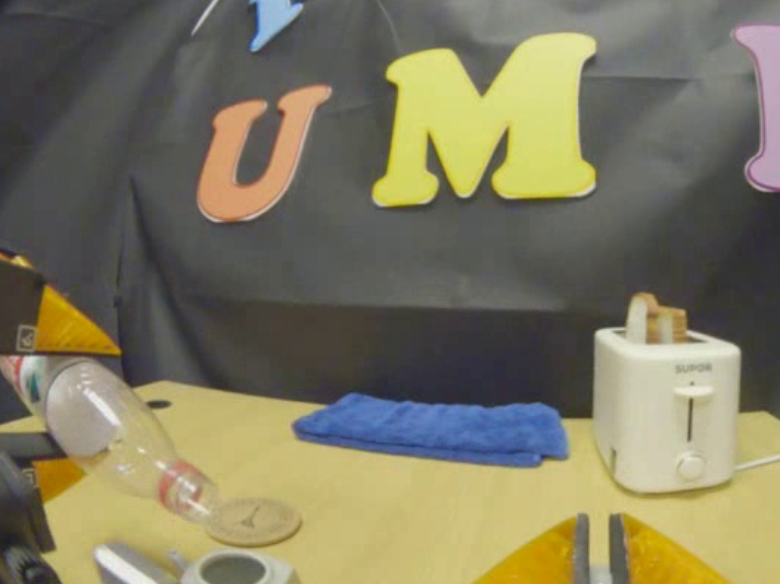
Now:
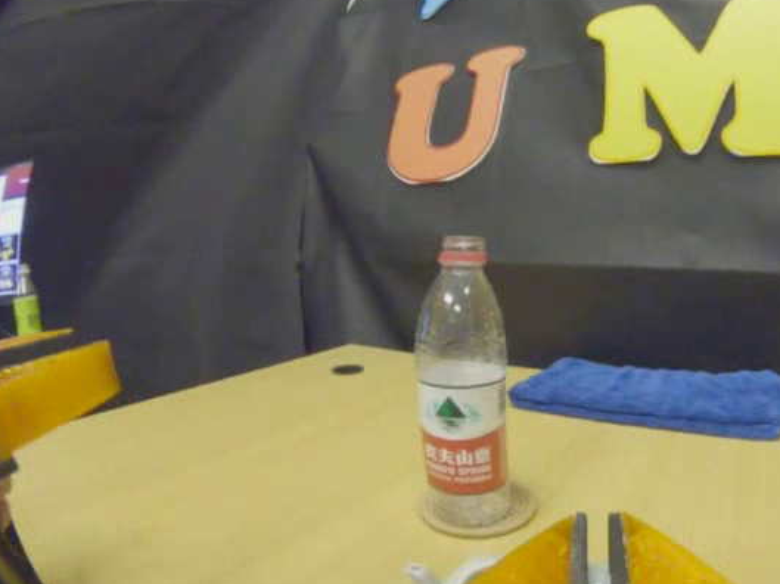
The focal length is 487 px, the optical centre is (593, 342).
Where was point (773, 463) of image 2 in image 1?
[528, 488]
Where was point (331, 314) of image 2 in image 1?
[146, 350]
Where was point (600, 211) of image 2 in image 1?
[380, 252]
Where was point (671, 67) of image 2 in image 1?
[454, 111]
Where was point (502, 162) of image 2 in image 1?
[296, 203]
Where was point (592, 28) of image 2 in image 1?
[390, 71]
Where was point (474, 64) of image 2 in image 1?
[284, 102]
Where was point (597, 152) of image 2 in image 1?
[380, 195]
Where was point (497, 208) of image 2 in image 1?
[289, 248]
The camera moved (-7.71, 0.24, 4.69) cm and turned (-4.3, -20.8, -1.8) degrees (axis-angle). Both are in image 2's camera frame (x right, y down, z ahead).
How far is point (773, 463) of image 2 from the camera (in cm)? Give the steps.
Same point in image 1: (528, 488)
Lens distortion: too large to triangulate
Depth by eye ≈ 44.0 cm
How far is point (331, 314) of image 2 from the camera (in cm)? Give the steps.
Same point in image 1: (146, 350)
Lens distortion: too large to triangulate
Depth by eye ≈ 96.2 cm
